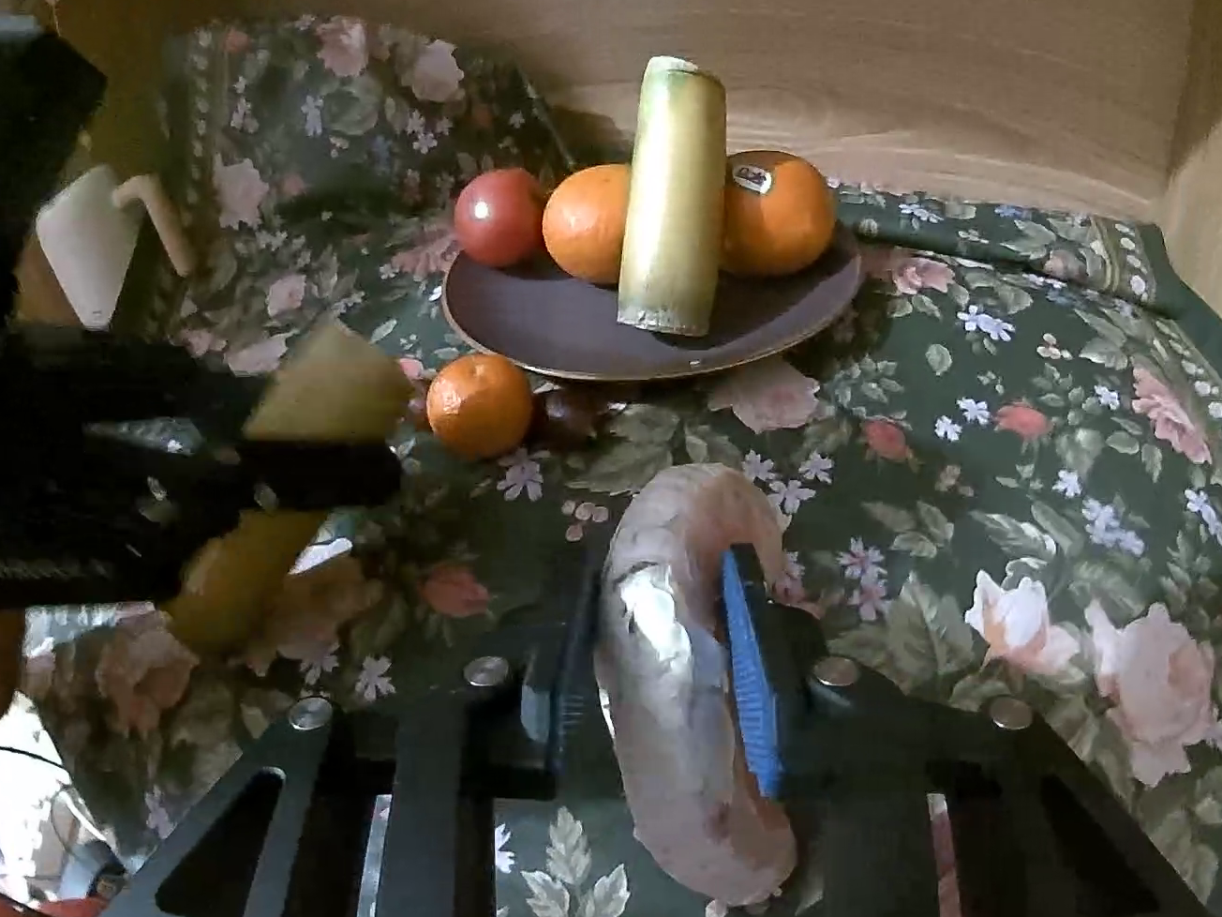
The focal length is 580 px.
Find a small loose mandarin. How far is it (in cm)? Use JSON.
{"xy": [479, 403], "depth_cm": 18.0}
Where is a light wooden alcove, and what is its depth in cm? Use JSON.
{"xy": [952, 36], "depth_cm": 26.1}
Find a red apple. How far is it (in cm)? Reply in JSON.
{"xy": [499, 216], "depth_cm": 25.2}
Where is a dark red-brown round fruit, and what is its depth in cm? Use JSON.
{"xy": [573, 415], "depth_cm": 20.6}
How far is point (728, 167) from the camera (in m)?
0.23
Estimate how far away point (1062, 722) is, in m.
0.10
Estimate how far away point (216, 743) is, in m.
0.11
